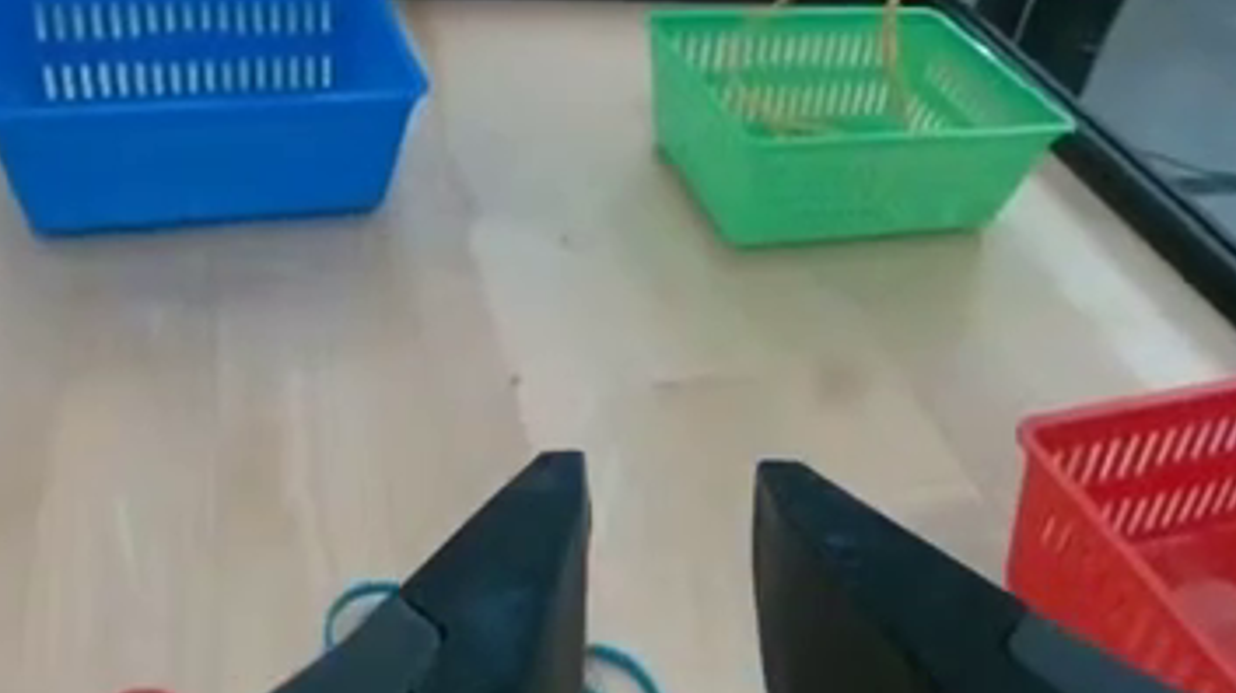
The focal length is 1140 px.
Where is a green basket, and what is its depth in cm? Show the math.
Pixel: (828, 152)
Edge pixels: (655, 129), (1068, 118)
Apparent size = √((1068 − 655)² + (129 − 118)²) = 413 px
Physical size ≈ 16.8 cm
Depth = focal length × physical size ÷ apparent size = 1140 × 16.8 ÷ 413 = 46.4 cm
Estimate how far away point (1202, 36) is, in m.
3.147
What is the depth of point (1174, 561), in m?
0.344
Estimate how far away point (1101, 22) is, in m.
1.982
